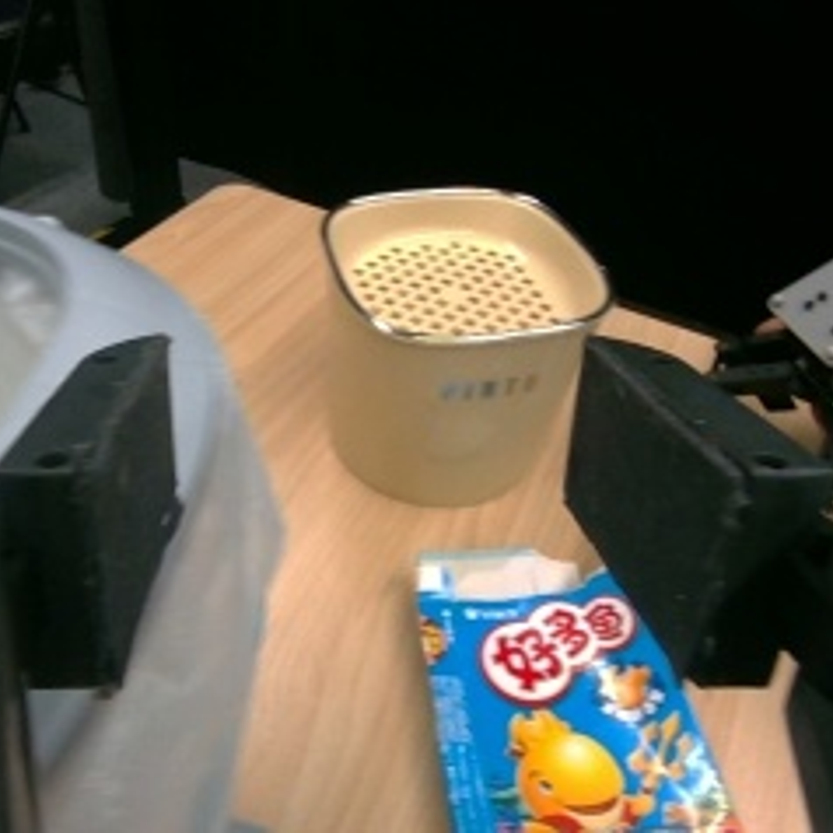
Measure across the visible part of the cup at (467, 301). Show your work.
True size ≈ 18.5 cm
Edges: (465, 189), (472, 501)
Size in the image = √((472 − 465)² + (501 − 189)²) = 312 px
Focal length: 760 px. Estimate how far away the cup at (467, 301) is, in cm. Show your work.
Distance = focal length × true size / size in the image = 760 × 18.5 / 312 = 45.1 cm
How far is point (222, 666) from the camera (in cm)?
15.8
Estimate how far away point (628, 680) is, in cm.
33.5
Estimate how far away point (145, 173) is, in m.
1.595
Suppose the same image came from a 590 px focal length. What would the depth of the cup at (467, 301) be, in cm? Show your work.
Distance = focal length × true size / size in the image = 590 × 18.5 / 312 = 35.0 cm
